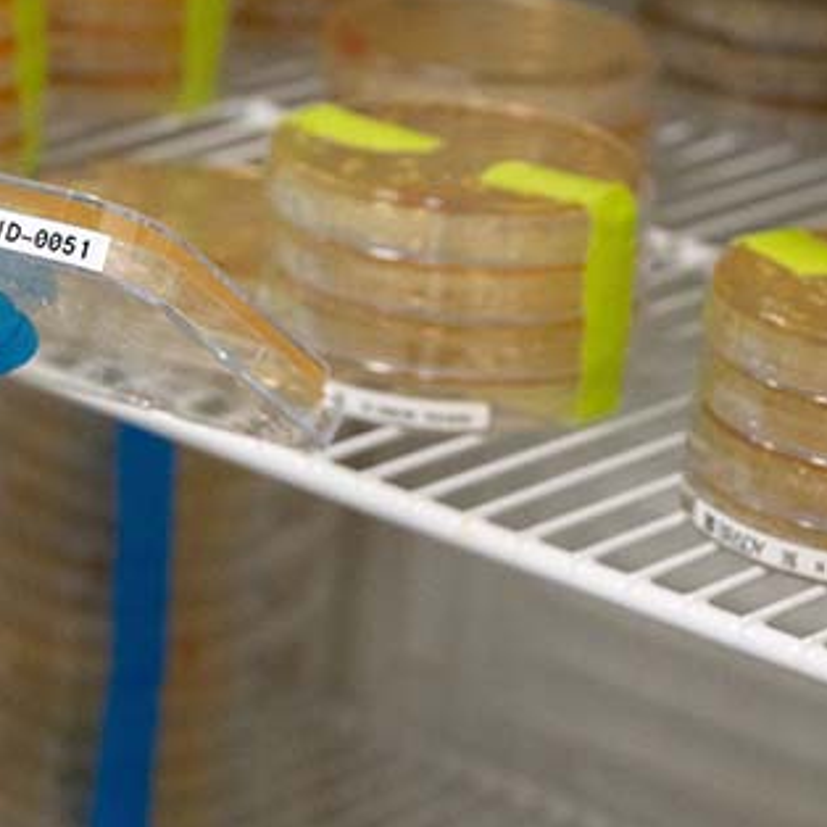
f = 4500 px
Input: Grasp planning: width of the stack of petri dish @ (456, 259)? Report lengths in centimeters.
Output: approx. 8.7 centimeters
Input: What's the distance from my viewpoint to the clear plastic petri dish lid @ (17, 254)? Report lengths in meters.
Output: approx. 0.859 meters
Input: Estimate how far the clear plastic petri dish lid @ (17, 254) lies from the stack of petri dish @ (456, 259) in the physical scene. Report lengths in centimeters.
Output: approx. 18.2 centimeters
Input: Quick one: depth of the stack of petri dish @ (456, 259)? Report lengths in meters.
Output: approx. 1.008 meters
